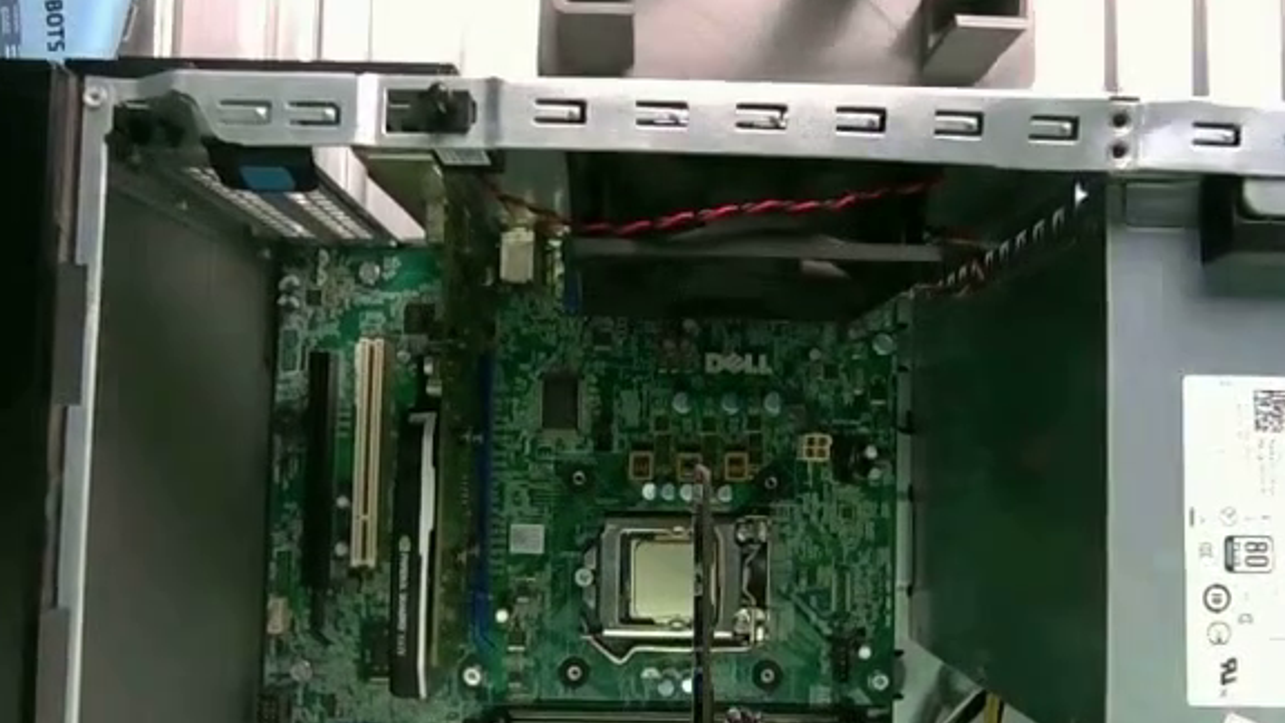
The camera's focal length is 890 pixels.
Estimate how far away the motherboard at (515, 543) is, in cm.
34.7
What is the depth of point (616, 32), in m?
0.34
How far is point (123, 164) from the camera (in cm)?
24.2
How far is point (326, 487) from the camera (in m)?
0.34
